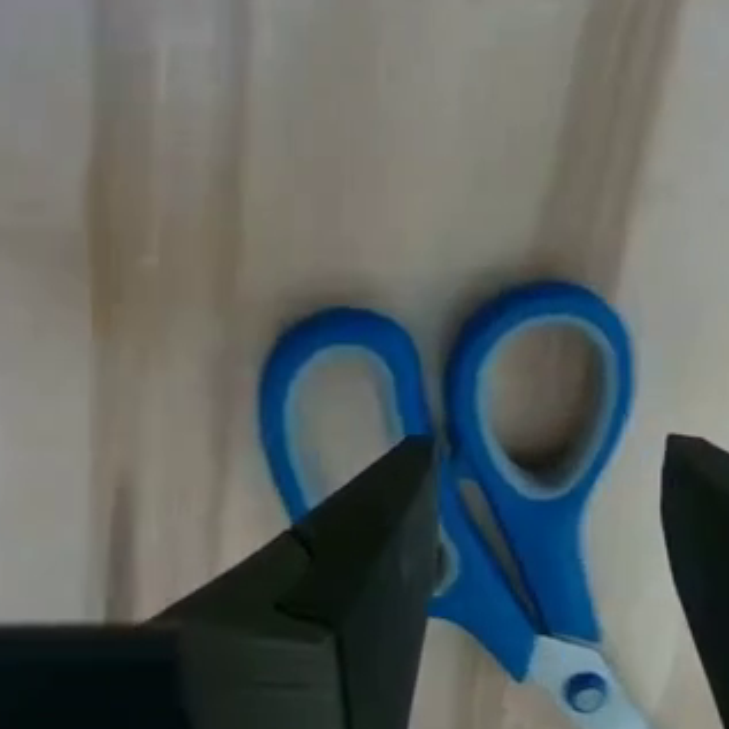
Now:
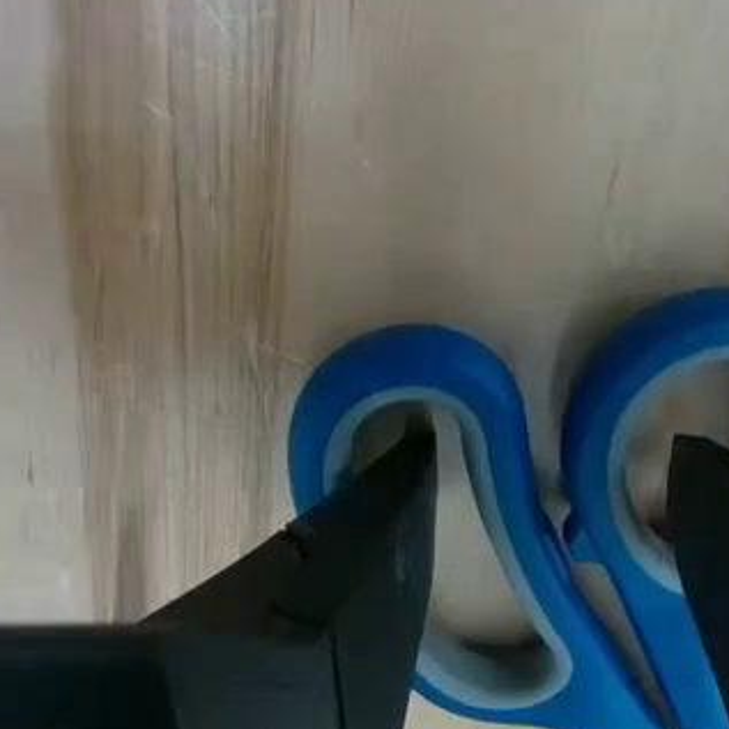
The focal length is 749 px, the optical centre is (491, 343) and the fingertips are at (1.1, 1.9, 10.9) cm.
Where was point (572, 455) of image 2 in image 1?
[458, 394]
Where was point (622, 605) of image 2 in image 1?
[492, 513]
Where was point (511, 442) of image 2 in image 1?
[412, 388]
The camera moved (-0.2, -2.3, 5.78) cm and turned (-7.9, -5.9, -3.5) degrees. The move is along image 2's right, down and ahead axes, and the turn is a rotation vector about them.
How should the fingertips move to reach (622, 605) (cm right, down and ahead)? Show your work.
Same point in image 1: (492, 513)
Lens distortion: small
Corrected for the turn = (492, 513) rotated by (7.9, 5.9, 3.5) degrees = (562, 410)
Disparity in y = 410 - 605 = -195 px
Pixels from centre = 410 - 343 = 67 px
Depth = (focal length * move down - pixels from centre * move ahead) / disparity = (749 * (-2.3) - 67 * 5.78) / (-195) = (-1722.7 - 387.26) / (-195) = -2109.96 / (-195) = 10.8 cm
Right of the camera = (x - centre x) * depth / focal length = (622 - 491) * 10.8 / 749 = 1.9 cm
Down from the camera = (y - centre y) * depth / focal length = (605 - 343) * 10.8 / 749 = 3.8 cm
From the fingertips = (right, down, depth) - fingertips = (1.9, 3.8, 10.8) - (1.1, 1.9, 10.9) = (0.8, 1.9, -0.1) cm
Would the fingertips close on that exact spot? maybe
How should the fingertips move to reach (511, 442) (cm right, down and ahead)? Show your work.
Same point in image 1: (412, 388)
Lens distortion: small
Corrected for the turn = (412, 388) rotated by (7.9, 5.9, 3.5) degrees = (490, 282)
Disparity in y = 282 - 442 = -160 px
Pixels from centre = 282 - 343 = -61 px
Depth = (focal length * move down - pixels from centre * move ahead) / disparity = (749 * (-2.3) - (-61) * 5.78) / (-160) = (-1722.7 - (-352.58)) / (-160) = -1370.12 / (-160) = 8.6 cm
Right of the camera = (x - centre x) * depth / focal length = (511 - 491) * 8.6 / 749 = 0.2 cm
Down from the camera = (y - centre y) * depth / focal length = (442 - 343) * 8.6 / 749 = 1.1 cm
From the fingertips = (right, down, depth) - fingertips = (0.2, 1.1, 8.6) - (1.1, 1.9, 10.9) = (-0.9, -0.8, -2.3) cm
Would the fingertips close on that exact spot? maybe
